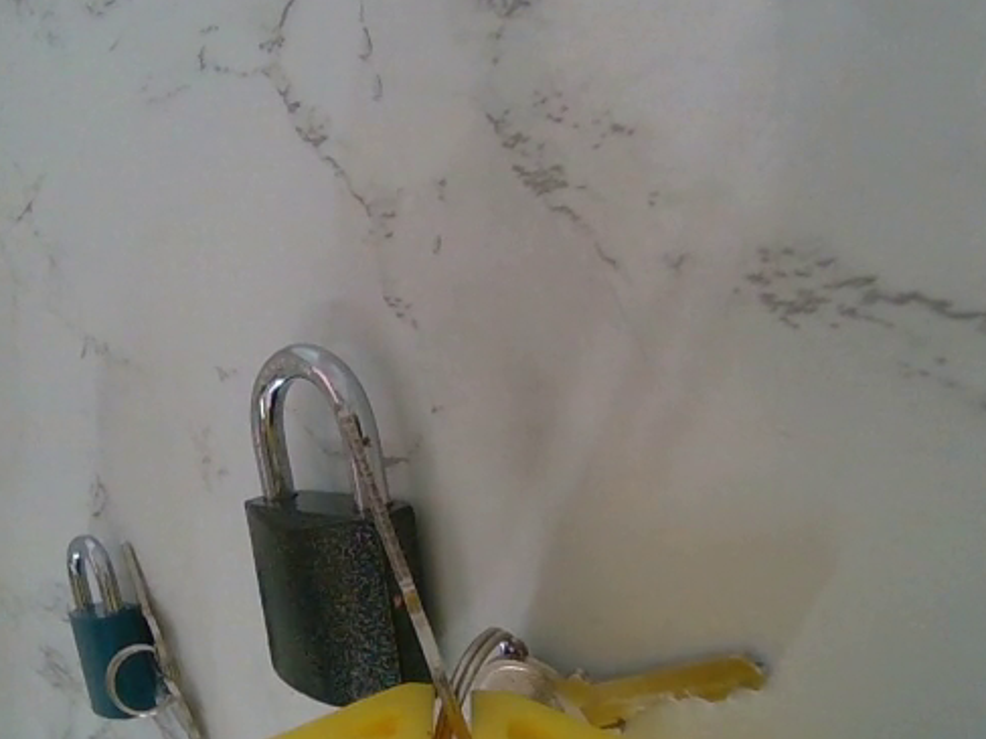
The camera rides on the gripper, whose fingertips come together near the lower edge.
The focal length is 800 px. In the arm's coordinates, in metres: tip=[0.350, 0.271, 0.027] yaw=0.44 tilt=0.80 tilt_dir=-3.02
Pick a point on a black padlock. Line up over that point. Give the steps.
Black padlock: at (320, 596)
Where the gripper would land: (512, 693)
Error right in the picture ≈ -0.026 m
Error up in the picture ≈ 0.009 m
Picture right, in the arm's axes = (cos(yaw), sin(yaw)) = (cos(0.44), sin(0.44)) = (0.905, 0.426)
Picture up, in the arm's axes = (-sin(yaw), cos(yaw)) = (-0.426, 0.905)
Move = error right × picture right + error up × picture up = -0.026 × (0.905, 0.426) + 0.009 × (-0.426, 0.905) = (-0.027, -0.003) m
Target = tip + move = (0.350, 0.271) + (-0.027, -0.003) = (0.323, 0.268) m
Distance to move = √((-0.027)² + (-0.003)²) = 0.027 m
Lined up before the move (within 0.02 m)? 0.027 ≥ 0.02, so no
